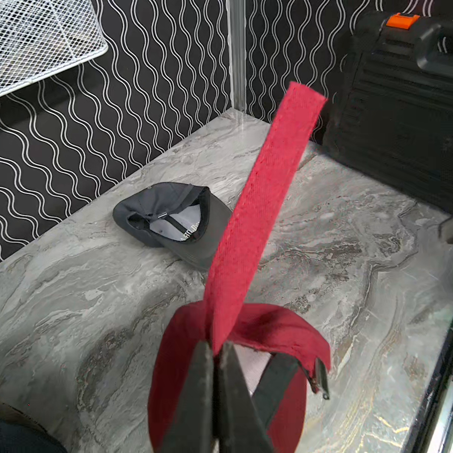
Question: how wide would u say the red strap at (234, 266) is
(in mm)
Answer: 17 millimeters

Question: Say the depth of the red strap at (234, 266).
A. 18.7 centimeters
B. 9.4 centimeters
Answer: B

